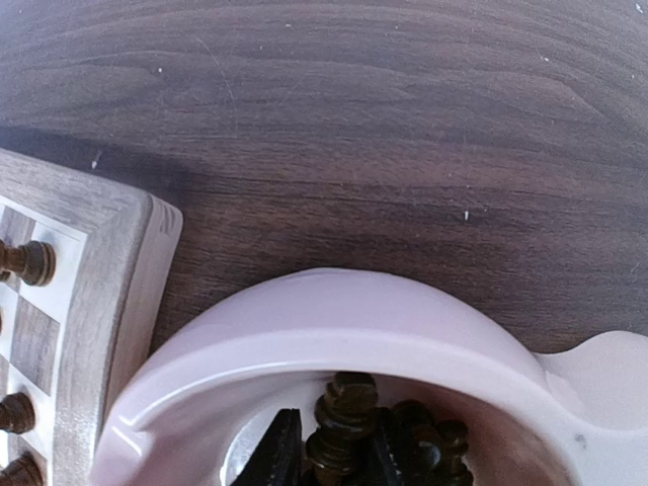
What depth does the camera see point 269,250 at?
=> It's roughly 11.7 centimeters from the lens.
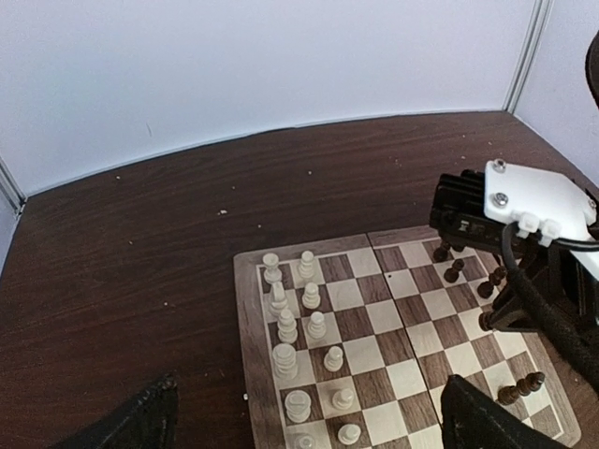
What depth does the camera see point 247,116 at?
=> It's roughly 52.4 centimeters from the lens.
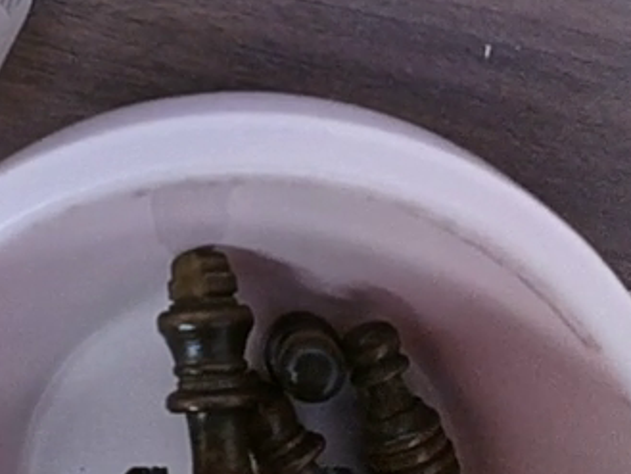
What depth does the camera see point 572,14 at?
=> It's roughly 14.2 centimeters from the lens.
